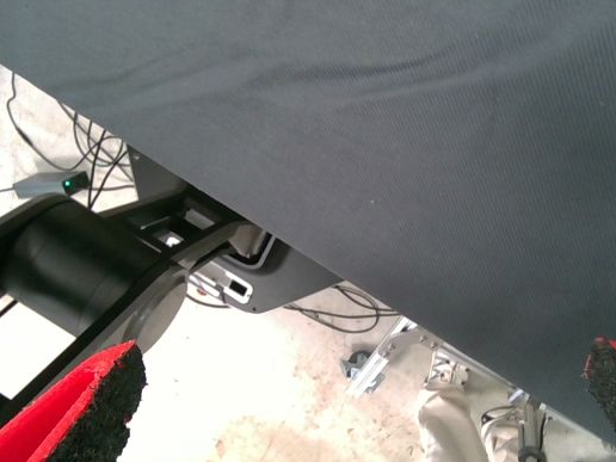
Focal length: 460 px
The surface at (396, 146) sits 0.16 m from the camera.
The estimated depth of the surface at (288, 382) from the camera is 1.60 m.
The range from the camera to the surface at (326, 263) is 0.19 m.
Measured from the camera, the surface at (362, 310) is 1.35 m away.
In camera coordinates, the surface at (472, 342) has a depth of 0.18 m.
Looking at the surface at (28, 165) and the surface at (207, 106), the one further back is the surface at (28, 165).
